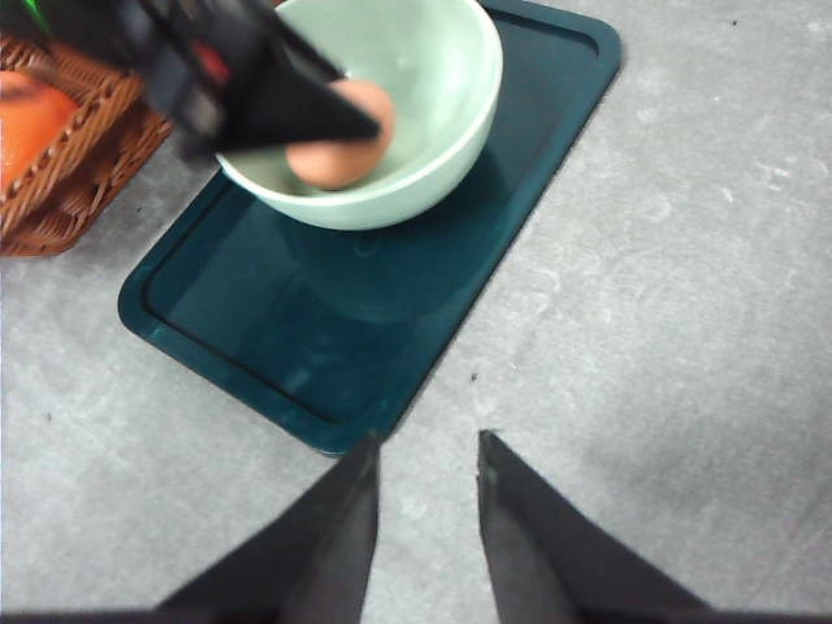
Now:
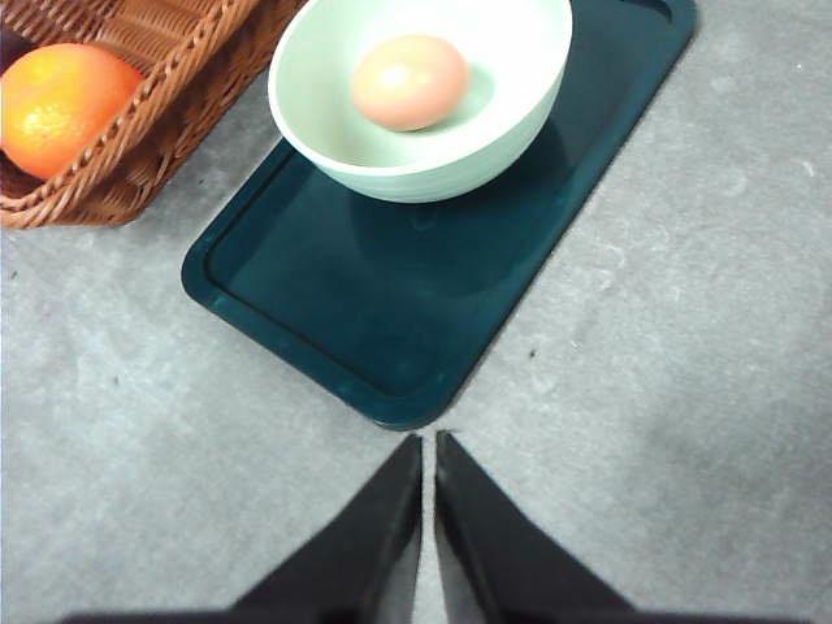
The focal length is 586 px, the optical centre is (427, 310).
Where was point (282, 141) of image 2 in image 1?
[221, 170]
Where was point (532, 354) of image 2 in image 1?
[473, 377]
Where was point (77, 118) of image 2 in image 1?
[7, 147]
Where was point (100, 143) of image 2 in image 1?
[30, 173]
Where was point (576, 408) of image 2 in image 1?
[516, 430]
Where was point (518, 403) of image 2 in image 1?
[460, 427]
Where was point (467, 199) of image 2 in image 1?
[408, 226]
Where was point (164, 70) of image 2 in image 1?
[98, 99]
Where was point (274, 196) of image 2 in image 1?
[215, 224]
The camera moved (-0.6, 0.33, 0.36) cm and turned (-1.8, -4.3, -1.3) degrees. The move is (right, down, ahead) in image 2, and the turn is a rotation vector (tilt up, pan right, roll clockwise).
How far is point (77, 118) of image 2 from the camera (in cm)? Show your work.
Same point in image 1: (7, 147)
Lens distortion: small
Without the rotation = (7, 147) rotated by (1.8, 4.3, 1.3) degrees = (71, 127)
Disparity in y = 127 − 118 = 9 px, too small to triangulate
Estimated depth ≈ 29.1 cm
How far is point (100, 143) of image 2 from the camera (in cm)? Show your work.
Same point in image 1: (30, 173)
Lens distortion: small
Without the rotation = (30, 173) rotated by (1.8, 4.3, 1.3) degrees = (92, 152)
Disparity in y = 152 − 143 = 9 px, too small to triangulate
Estimated depth ≈ 27.2 cm
